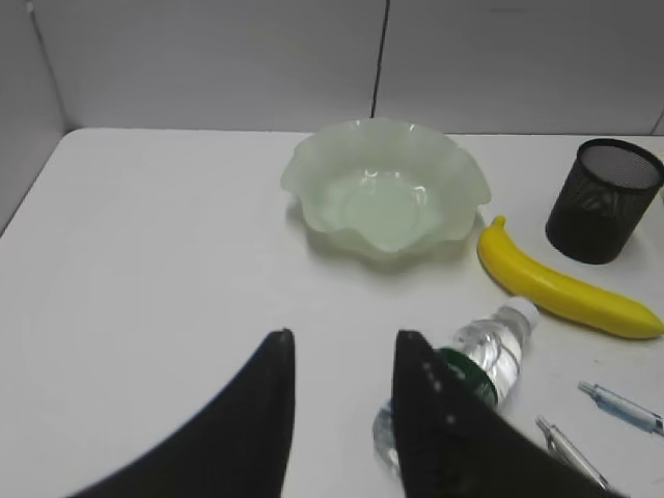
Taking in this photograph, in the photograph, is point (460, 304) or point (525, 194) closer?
point (460, 304)

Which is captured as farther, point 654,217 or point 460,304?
point 654,217

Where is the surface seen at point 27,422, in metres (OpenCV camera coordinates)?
(-0.232, 0.147, 0.392)

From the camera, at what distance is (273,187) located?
59.9 centimetres

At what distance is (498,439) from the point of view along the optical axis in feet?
0.245

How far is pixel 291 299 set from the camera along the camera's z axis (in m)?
0.481

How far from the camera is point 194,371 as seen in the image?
1.396 feet

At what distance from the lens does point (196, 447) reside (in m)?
0.072

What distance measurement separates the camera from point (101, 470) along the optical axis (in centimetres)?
36.9

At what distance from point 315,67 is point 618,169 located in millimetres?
349

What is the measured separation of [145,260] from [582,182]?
1.415ft

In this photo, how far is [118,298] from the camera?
1.567ft

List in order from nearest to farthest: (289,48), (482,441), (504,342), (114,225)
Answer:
(482,441) < (504,342) < (114,225) < (289,48)

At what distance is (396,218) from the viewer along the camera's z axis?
56.3 centimetres

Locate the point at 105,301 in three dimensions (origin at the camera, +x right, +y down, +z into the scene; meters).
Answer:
(-0.210, 0.067, 0.475)

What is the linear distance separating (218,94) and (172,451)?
611 millimetres

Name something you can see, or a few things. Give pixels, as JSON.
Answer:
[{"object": "water bottle", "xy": [472, 363]}]

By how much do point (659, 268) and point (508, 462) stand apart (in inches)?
21.52
